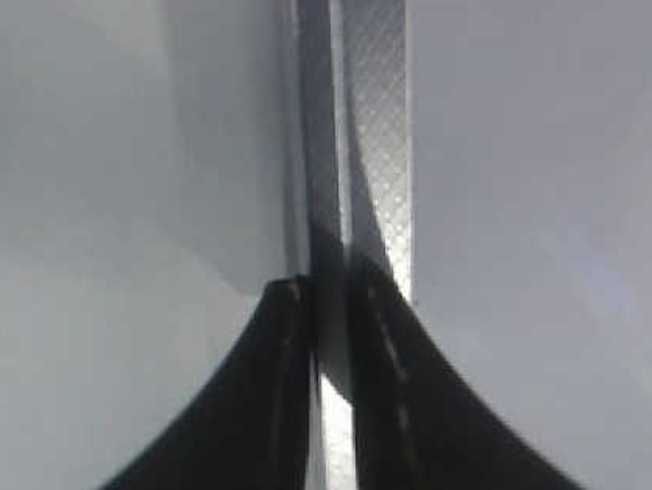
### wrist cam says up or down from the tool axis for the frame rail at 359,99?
up

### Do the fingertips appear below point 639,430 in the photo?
no

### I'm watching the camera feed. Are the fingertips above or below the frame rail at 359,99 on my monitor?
below

